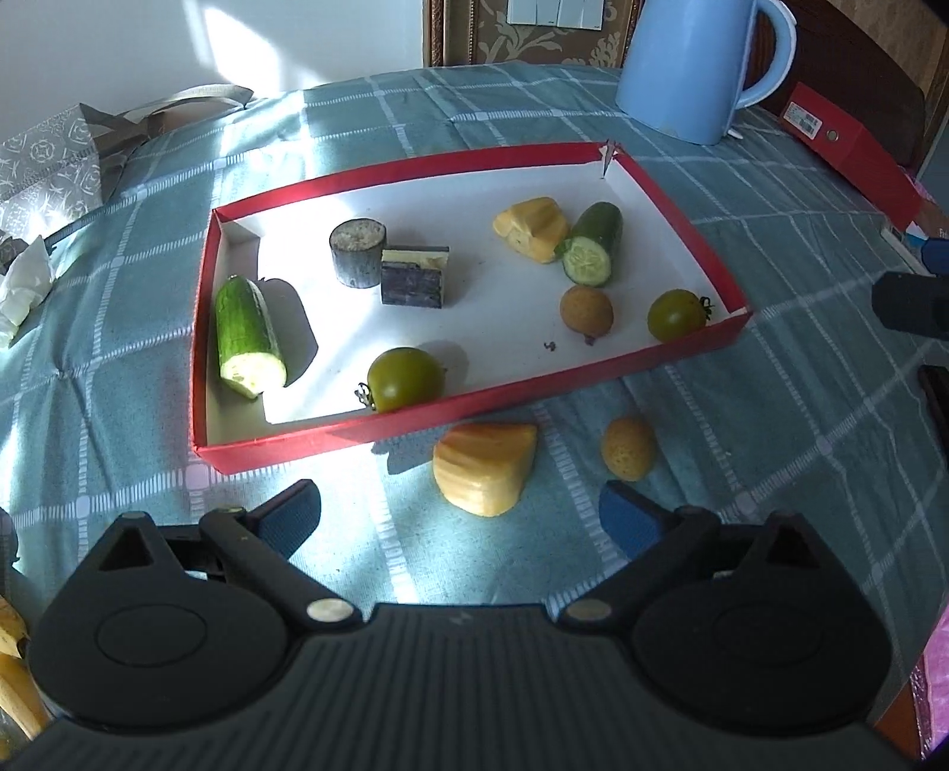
**Someone told to hand over the left one of the light blue kettle and the yellow fruit chunk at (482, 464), as seen in this photo, gives the light blue kettle. Was that wrong?**
yes

**I want a half-size crop that excludes the light blue kettle. Which half do I discard, right or left?**
right

